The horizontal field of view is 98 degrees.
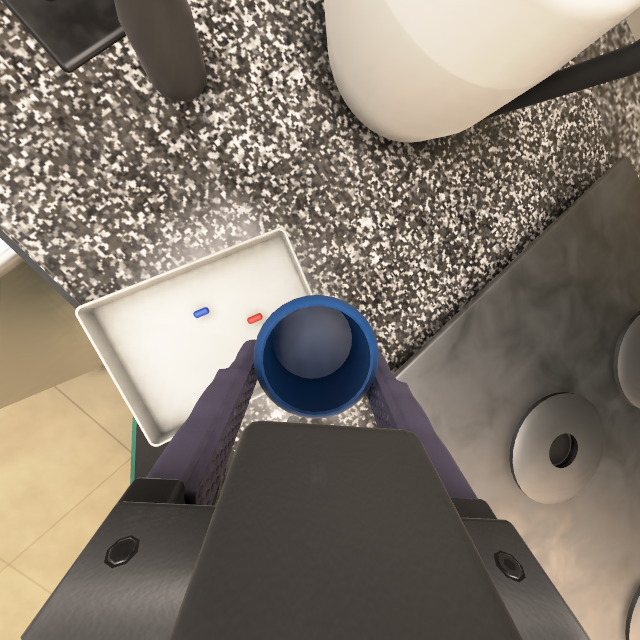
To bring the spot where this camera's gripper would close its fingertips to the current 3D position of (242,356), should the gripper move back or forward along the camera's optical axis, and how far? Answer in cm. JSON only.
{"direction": "back", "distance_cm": 2.7}

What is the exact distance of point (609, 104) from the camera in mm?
408

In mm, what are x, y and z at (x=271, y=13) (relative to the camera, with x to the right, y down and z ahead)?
(-54, -341, 306)

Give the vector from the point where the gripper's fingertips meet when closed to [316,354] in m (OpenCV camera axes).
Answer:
(0.002, 0.001, 0.024)

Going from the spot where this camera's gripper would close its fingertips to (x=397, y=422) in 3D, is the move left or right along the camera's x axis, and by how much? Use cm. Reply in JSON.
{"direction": "right", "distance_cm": 3.3}

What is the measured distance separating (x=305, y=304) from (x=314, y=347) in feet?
0.234

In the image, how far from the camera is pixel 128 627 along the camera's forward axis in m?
0.037

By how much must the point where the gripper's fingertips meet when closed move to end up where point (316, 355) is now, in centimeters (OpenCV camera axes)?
(0.2, 0.2, 2.4)

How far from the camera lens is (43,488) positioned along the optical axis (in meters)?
1.076

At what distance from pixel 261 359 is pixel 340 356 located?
0.259 feet

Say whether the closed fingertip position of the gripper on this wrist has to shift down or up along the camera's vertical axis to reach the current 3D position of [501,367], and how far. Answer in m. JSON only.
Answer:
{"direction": "down", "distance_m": 0.040}

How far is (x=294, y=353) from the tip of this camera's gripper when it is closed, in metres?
0.027

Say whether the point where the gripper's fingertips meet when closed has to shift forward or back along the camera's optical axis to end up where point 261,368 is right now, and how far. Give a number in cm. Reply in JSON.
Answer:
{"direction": "back", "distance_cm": 4.2}

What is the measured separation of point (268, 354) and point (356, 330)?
55mm

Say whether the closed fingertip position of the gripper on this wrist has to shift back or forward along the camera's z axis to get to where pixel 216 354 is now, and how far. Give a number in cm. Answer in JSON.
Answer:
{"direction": "forward", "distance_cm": 15.0}

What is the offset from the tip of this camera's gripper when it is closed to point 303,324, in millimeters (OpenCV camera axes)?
(-7, -19, 22)

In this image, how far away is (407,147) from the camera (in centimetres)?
34.9

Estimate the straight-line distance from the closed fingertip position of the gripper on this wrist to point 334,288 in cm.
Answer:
18.8

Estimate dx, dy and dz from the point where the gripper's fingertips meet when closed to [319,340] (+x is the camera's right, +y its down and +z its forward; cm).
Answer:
(0.4, -0.8, 2.3)

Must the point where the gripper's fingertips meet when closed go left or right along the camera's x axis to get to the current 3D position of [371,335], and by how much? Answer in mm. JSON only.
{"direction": "right", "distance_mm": 29}
